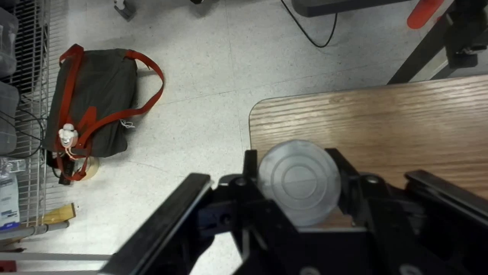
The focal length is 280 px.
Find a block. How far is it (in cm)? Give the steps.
Position in the image: (299, 183)
Endpoints: (270, 149), (332, 210)
Span in the image = √((332 - 270)² + (210 - 149)²) = 87 px
True span ≈ 4.4 cm
Distance from the camera = focal length × true span / span in the image = 280 × 4.4 / 87 = 14.2 cm
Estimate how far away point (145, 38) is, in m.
1.095
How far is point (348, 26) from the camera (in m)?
0.919
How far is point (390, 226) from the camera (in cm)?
8.9
